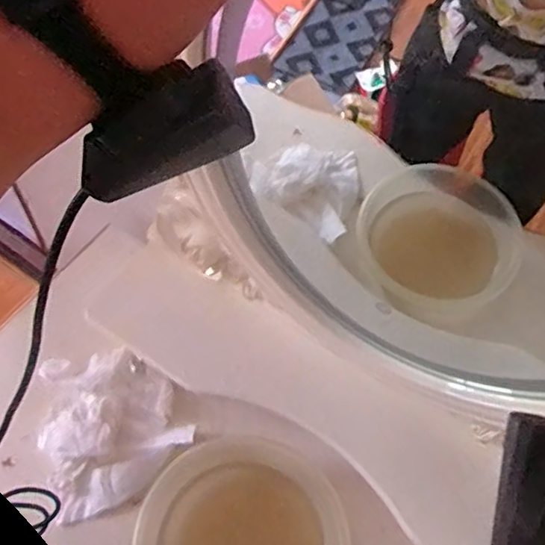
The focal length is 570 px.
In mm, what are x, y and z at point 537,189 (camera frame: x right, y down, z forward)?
(486, -153, 1053)

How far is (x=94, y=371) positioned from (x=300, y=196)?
0.435 m

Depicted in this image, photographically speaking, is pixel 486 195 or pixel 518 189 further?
pixel 518 189

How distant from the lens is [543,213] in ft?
3.461

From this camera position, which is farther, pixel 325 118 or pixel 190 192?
pixel 325 118

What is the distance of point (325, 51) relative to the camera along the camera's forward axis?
212.2 cm

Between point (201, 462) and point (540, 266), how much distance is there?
558mm

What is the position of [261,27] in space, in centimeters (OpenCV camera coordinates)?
(-4.1, -93.0, 218.3)

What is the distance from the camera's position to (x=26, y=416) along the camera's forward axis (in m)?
0.840

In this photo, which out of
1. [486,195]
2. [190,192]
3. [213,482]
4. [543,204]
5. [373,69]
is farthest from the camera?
[373,69]

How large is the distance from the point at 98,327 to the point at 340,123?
1.985ft

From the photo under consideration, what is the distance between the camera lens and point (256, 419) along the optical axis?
81.9 centimetres

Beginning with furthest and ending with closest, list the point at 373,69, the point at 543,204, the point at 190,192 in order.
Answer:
the point at 373,69 → the point at 543,204 → the point at 190,192

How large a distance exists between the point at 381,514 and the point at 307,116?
0.720 meters

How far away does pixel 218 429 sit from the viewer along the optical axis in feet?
2.732

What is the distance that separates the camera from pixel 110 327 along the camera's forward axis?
832 mm

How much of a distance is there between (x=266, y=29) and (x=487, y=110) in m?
1.341

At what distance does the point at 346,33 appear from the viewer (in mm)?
2150

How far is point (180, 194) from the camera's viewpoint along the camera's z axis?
68.6cm

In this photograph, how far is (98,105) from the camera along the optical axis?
20.8 cm

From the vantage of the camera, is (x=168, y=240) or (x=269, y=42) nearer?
(x=168, y=240)

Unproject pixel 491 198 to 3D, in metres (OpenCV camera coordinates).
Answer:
(0.344, -0.117, 0.902)

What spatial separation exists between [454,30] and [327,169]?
292 millimetres
